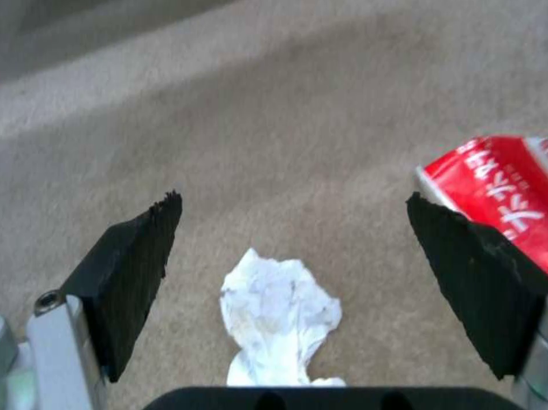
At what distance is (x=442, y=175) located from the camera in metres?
0.273

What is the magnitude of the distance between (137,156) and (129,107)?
81mm

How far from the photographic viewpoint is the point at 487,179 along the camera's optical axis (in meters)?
0.257

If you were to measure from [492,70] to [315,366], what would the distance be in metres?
0.318

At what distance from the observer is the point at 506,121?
0.288 metres

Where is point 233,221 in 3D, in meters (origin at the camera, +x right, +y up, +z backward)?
(-0.042, -0.013, -0.300)

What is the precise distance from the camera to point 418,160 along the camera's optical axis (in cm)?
29.1

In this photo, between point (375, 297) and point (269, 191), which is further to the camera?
point (269, 191)

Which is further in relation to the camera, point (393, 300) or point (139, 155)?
point (139, 155)

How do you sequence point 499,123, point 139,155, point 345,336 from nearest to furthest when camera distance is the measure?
1. point 345,336
2. point 499,123
3. point 139,155

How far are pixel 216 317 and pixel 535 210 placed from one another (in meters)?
0.283

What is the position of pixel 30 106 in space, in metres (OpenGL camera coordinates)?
(-0.392, 0.120, -0.450)

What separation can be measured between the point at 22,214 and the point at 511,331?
0.476 metres

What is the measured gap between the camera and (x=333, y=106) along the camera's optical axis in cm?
34.2

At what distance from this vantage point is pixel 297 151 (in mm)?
323

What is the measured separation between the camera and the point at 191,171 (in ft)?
1.108

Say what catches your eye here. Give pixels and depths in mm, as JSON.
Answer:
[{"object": "red wrapper", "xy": [498, 181], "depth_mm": 253}]

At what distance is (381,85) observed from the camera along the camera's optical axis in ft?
1.119
